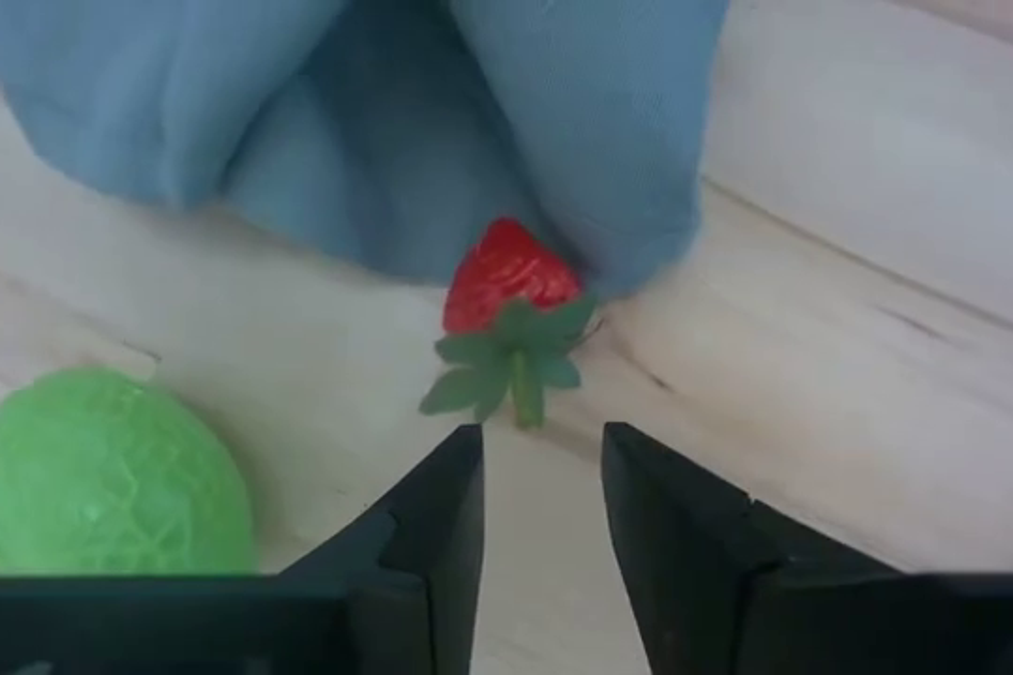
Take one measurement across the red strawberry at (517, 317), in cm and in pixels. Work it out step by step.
True size ~ 4.1 cm
Endpoints: (497, 406), (536, 238)
Size in the image = sqrt((536 - 497)**2 + (406 - 238)**2) = 172 px
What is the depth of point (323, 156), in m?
0.133
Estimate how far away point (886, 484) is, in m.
0.144
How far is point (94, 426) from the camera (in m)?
0.125
